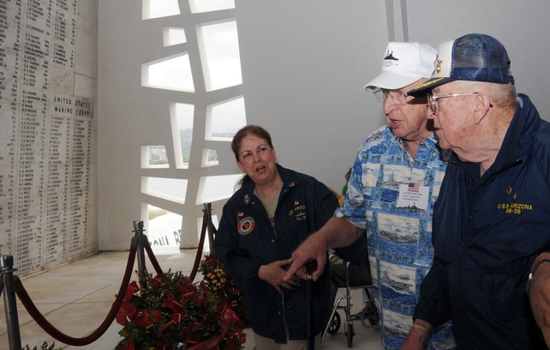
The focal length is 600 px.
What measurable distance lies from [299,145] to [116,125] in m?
2.64

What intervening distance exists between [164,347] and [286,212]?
146 cm

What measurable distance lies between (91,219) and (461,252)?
7.64m

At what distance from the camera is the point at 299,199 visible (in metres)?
3.06

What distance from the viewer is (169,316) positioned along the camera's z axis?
3940mm

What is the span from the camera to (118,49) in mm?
8728

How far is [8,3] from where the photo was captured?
666cm

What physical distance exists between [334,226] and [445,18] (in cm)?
474

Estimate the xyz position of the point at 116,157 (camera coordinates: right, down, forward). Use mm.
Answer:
(-2255, -246, 8797)

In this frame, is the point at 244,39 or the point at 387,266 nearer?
the point at 387,266

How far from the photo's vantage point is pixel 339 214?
2538 millimetres

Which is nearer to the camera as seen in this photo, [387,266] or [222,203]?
[387,266]

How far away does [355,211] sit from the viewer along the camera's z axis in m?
2.47

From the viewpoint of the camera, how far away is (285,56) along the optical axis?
8397mm

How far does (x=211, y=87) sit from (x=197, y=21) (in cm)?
93

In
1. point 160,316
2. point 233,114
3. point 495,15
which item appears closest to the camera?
point 160,316

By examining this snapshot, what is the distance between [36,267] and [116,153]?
2.08m

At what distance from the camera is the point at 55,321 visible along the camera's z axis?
5.18 m

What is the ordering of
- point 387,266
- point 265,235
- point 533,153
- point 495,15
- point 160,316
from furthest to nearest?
point 495,15 > point 160,316 > point 265,235 > point 387,266 > point 533,153

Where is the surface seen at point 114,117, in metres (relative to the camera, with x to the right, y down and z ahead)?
(-2.27, -0.81, 8.78)

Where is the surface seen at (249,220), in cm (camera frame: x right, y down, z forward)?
(-13, 23, 305)

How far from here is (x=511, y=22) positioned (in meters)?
6.31

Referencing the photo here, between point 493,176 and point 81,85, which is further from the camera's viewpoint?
point 81,85
